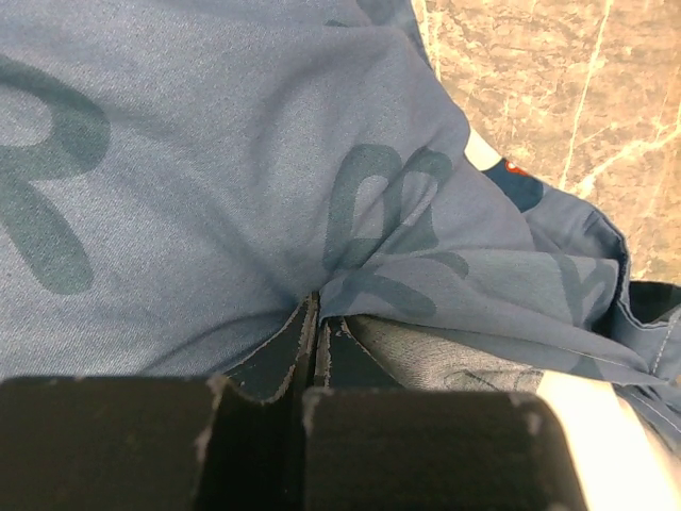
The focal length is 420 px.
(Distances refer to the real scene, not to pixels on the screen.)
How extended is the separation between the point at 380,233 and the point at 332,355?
0.068 metres

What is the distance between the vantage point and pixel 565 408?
0.160 metres

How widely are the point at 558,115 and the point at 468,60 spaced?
10.0 centimetres

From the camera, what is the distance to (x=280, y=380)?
78mm

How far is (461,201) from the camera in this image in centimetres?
16.3

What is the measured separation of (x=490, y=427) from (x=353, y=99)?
5.25 inches

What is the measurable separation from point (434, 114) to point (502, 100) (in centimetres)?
23.6

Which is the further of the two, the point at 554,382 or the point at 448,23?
the point at 448,23

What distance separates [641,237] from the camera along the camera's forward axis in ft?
1.304

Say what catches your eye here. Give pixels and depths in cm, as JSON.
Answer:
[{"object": "pillowcase", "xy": [213, 160], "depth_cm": 12.2}]

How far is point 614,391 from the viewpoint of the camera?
179mm

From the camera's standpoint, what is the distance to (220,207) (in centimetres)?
12.5

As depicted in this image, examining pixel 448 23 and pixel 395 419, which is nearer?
pixel 395 419

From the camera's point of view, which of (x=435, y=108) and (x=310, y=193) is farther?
(x=435, y=108)

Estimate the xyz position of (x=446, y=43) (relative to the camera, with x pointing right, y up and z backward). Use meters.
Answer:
(0.090, 0.180, -0.346)

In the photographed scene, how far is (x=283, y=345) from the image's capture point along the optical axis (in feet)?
0.326

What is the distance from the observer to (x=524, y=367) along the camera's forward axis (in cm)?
14.4

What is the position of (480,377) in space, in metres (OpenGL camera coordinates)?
(0.046, -0.039, -0.136)
